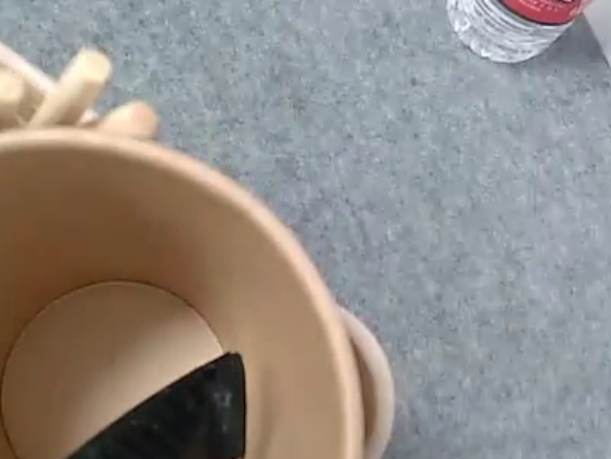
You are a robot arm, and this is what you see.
Tell me the distance from the camera to the surface at column 467, row 269. A rough figure will do. -> 302 mm.
What's the camera's distance to the surface at column 340, row 243? A rough figure will do. -> 288 mm.
am i right that the surface at column 541, row 430 is further from camera than the surface at column 489, row 86
(yes/no) -> No.
Estimate, in the real 3D scene, the distance from the surface at column 541, row 430 to the surface at column 372, row 156. A rough figure will do. -> 138 mm.
how about the surface at column 372, row 156, is it farther than 700 mm from the camera
(yes/no) -> No.
